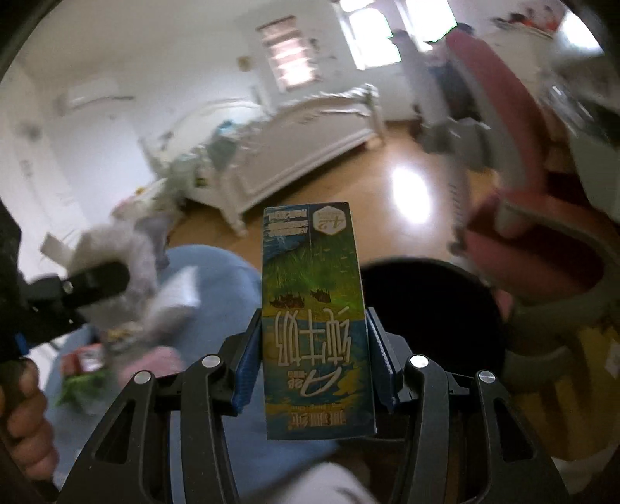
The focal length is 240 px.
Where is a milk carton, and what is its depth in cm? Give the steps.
Position in the image: (316, 322)
Edge pixels: (262, 325), (366, 319)
Size in the image = √((366 − 262)² + (325 − 319)²) = 104 px
Actual size ≈ 4.5 cm
Depth = focal length × actual size / size in the image = 240 × 4.5 / 104 = 10.4 cm
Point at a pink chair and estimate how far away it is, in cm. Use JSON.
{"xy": [500, 136], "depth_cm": 22.9}
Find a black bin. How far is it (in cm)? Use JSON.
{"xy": [438, 306], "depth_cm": 32.8}
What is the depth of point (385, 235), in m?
1.13
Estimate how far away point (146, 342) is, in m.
0.20
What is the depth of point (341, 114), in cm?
190.1
